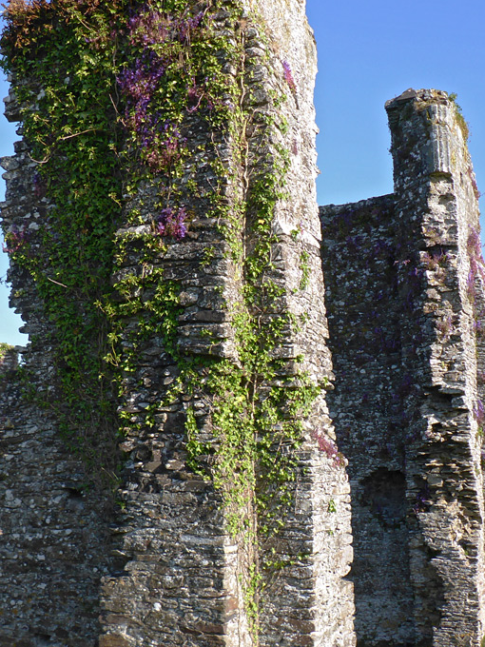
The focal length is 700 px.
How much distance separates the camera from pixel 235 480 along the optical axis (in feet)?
23.0

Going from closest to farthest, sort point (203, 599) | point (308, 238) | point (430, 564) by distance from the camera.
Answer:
point (203, 599)
point (308, 238)
point (430, 564)

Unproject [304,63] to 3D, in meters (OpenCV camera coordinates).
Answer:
(0.81, -3.42, 9.38)

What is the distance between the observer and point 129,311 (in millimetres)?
7556

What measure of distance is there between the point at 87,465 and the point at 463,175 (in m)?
10.6

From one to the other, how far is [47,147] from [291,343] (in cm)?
405

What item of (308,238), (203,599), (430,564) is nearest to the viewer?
(203,599)

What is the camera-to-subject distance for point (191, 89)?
772 cm

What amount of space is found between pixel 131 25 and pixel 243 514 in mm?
5674

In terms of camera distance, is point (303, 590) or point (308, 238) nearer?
point (303, 590)

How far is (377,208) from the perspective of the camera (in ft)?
48.9

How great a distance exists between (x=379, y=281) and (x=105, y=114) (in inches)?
311

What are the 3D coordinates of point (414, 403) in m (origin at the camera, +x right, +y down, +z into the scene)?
(3.22, 1.51, 13.35)

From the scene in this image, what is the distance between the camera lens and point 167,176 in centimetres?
766

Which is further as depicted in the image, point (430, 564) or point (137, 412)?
point (430, 564)

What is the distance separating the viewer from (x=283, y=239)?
25.1 ft

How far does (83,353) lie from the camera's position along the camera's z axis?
8.38 metres

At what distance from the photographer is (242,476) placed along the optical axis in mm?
7115

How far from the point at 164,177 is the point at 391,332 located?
789cm

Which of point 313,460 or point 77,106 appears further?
point 77,106

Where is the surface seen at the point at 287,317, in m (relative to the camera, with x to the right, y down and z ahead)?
(0.48, -0.06, 7.50)

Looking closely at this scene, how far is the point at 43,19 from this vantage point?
906 centimetres

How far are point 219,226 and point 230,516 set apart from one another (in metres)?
2.92
